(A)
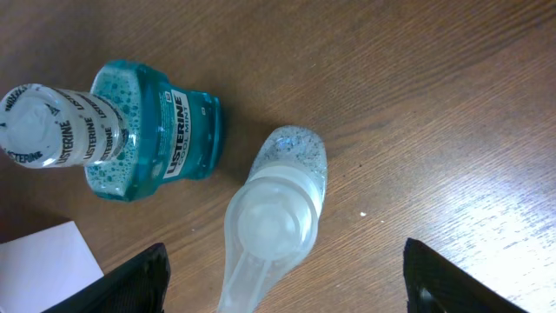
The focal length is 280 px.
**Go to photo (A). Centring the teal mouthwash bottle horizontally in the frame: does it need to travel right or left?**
Right

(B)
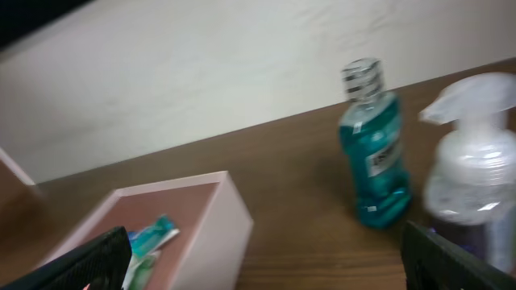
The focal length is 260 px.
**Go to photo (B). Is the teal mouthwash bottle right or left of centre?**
Right

